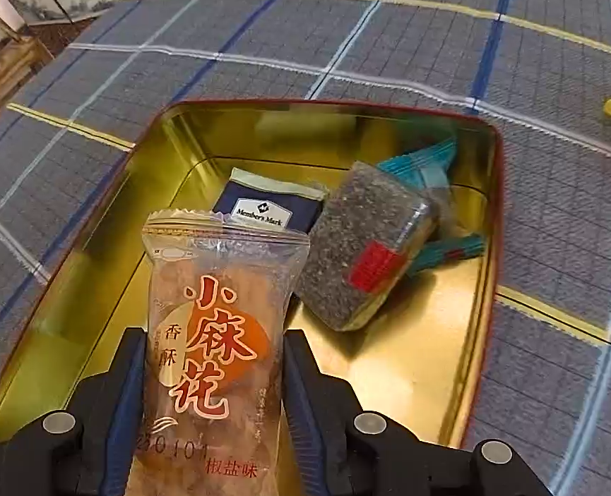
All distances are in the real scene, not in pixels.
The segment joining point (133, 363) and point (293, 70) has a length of 25.0 centimeters.
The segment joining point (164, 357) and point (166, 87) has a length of 27.4 centimeters.
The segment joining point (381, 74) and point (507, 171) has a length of 10.9 centimeters.
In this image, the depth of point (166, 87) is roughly 31.7 centimeters.
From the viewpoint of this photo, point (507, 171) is 21.0 centimeters away.
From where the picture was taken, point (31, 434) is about 6.4 centimeters away.
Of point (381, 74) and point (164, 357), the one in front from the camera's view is point (164, 357).
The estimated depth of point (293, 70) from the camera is 29.0 centimeters.
